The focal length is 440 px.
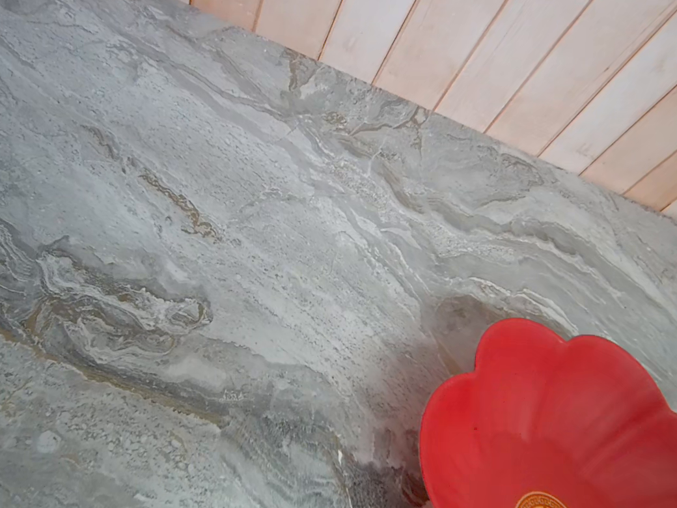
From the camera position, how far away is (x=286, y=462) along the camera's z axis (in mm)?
240

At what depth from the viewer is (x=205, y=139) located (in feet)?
1.118

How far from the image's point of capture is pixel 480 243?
16.25 inches

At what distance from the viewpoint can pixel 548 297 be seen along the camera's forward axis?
1.359 feet

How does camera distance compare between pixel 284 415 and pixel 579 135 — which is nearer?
pixel 284 415

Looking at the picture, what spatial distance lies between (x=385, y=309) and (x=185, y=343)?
0.483ft

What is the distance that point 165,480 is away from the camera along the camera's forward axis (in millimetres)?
210

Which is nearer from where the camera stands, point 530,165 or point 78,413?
point 78,413

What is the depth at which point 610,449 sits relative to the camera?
329 mm

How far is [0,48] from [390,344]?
0.345 meters

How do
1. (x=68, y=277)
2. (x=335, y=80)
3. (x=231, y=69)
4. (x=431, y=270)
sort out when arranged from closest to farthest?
1. (x=68, y=277)
2. (x=431, y=270)
3. (x=231, y=69)
4. (x=335, y=80)

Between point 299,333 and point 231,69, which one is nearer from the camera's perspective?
point 299,333

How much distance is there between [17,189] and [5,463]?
155 millimetres

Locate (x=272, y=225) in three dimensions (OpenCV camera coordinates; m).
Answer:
(-0.051, -0.018, 0.325)

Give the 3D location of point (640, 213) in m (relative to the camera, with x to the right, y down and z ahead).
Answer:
(0.349, -0.041, 0.564)

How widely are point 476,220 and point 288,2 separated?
10.50 inches

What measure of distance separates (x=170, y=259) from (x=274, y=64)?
0.754 ft

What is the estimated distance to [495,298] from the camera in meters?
0.384

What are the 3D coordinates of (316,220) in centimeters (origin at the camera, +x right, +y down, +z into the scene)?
(-1.9, -2.3, 34.5)

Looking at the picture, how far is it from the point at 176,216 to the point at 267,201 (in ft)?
0.231

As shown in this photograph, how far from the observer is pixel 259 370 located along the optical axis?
0.262m

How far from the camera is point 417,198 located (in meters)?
0.410

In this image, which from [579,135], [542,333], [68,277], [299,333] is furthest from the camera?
[579,135]
